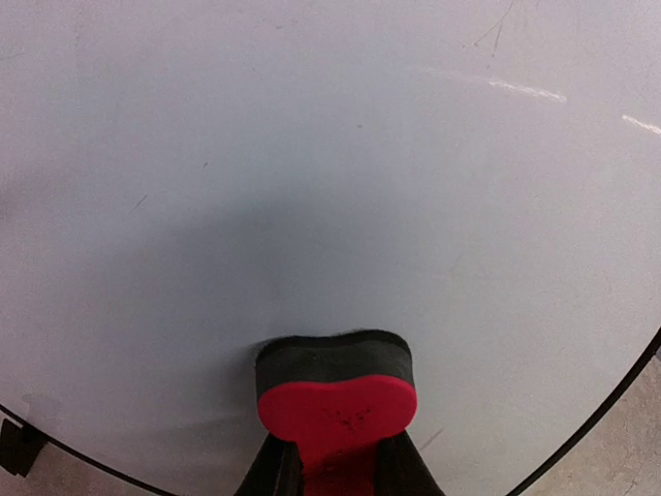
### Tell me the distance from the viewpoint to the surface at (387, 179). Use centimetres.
6.7 cm

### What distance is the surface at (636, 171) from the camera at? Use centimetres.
6.3 cm

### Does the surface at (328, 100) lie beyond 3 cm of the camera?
Yes

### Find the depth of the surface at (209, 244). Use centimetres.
7.5 cm

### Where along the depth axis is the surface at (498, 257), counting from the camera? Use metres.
0.074 m

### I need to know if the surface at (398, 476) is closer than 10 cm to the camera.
Yes

